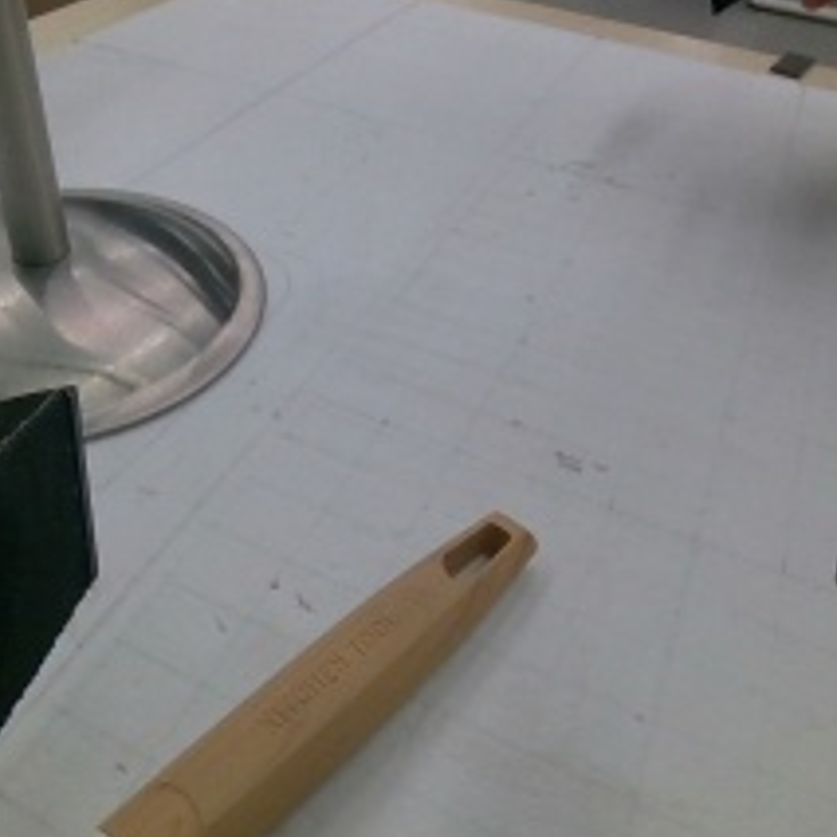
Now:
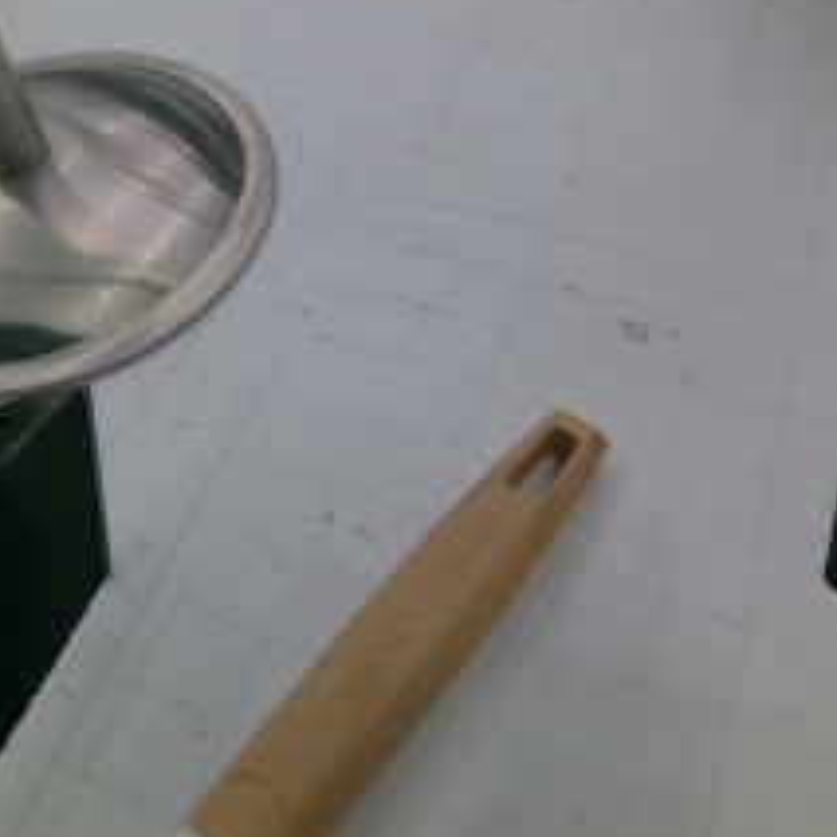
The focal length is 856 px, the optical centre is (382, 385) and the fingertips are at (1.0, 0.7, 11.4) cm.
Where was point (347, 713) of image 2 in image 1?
[272, 738]
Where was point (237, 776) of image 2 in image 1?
[157, 786]
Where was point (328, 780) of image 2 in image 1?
[245, 798]
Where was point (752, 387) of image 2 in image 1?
[669, 518]
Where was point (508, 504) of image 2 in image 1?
[443, 580]
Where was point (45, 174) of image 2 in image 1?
[58, 273]
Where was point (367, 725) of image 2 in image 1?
[289, 753]
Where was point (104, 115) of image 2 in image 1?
[115, 242]
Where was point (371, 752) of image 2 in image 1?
[289, 783]
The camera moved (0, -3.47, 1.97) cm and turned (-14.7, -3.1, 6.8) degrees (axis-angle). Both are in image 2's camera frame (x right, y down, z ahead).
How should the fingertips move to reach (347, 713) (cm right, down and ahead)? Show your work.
In image 1: (272, 738)
Lens distortion: small
With the camera's turn undone = (272, 738) rotated by (14.7, 3.1, -6.8) degrees = (352, 507)
Shift in y = 507 - 713 = -206 px
Pixels from centre = 507 - 385 = 122 px
Depth = (focal length · move down - pixels from centre · move ahead) / shift = (856 · (-3.47) - 122 · 1.97) / (-206) = (-2970.32 - 240.34) / (-206) = -3210.66 / (-206) = 15.6 cm
Right of the camera = (x - centre x) · depth / focal length = (347 - 382) · 15.6 / 856 = -0.6 cm
Down from the camera = (y - centre y) · depth / focal length = (713 - 385) · 15.6 / 856 = 6.0 cm
Offset = (right, down, depth) - fingertips = (-0.6, 6.0, 15.6) - (1.0, 0.7, 11.4) = (-1.6, 5.3, 4.2) cm
If I closed now, would that point be between the fingertips? no
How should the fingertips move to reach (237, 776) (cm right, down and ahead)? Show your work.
In image 1: (157, 786)
Lens distortion: small
With the camera's turn undone = (157, 786) rotated by (14.7, 3.1, -6.8) degrees = (254, 558)
Shift in y = 558 - 776 = -218 px
Pixels from centre = 558 - 385 = 173 px
Depth = (focal length · move down - pixels from centre · move ahead) / shift = (856 · (-3.47) - 173 · 1.97) / (-218) = (-2970.32 - 340.81) / (-218) = -3311.13 / (-218) = 15.2 cm
Right of the camera = (x - centre x) · depth / focal length = (237 - 382) · 15.2 / 856 = -2.6 cm
Down from the camera = (y - centre y) · depth / focal length = (776 - 385) · 15.2 / 856 = 6.9 cm
Offset = (right, down, depth) - fingertips = (-2.6, 6.9, 15.2) - (1.0, 0.7, 11.4) = (-3.6, 6.2, 3.8) cm
If I closed now, would that point be between the fingertips? no
